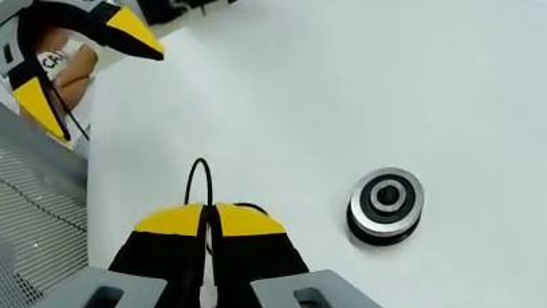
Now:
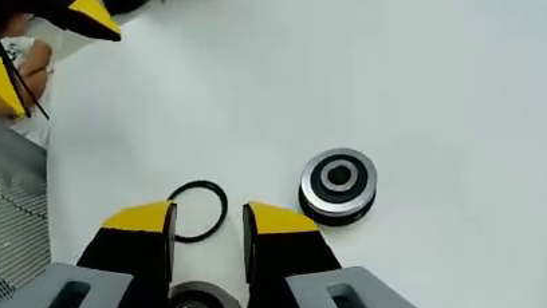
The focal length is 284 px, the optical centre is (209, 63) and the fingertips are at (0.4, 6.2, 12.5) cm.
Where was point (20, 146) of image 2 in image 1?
[57, 153]
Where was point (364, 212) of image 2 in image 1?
[410, 232]
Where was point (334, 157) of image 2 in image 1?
[383, 177]
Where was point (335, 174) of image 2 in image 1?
[385, 194]
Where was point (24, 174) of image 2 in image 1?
[60, 180]
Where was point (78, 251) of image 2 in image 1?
[110, 255]
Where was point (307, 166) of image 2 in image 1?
[356, 186]
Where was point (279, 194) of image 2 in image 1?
[324, 214]
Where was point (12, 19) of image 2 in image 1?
[49, 34]
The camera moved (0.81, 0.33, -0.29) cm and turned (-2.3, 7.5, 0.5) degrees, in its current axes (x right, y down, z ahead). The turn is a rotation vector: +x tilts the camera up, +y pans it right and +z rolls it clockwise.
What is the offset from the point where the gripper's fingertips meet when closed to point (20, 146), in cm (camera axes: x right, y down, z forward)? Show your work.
Same point in image 1: (57, 153)
Lens distortion: too large to triangulate
Depth by eye ≈ 24.7 cm
Right of the camera ≈ -20.2 cm
Down from the camera ≈ 8.9 cm
Offset = (right, down, depth) − fingertips = (-20.2, 8.9, 24.7) − (0.4, 6.2, 12.5) = (-20.6, 2.7, 12.2) cm
Would the fingertips close on that exact spot? no
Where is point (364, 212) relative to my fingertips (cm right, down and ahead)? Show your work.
Same point in image 1: (410, 232)
Lens distortion: too large to triangulate
Depth by eye ≈ 11.8 cm
Right of the camera ≈ 8.2 cm
Down from the camera ≈ 7.8 cm
Offset = (right, down, depth) − fingertips = (8.2, 7.8, 11.8) − (0.4, 6.2, 12.5) = (7.8, 1.6, -0.7) cm
Would the fingertips close on that exact spot? no
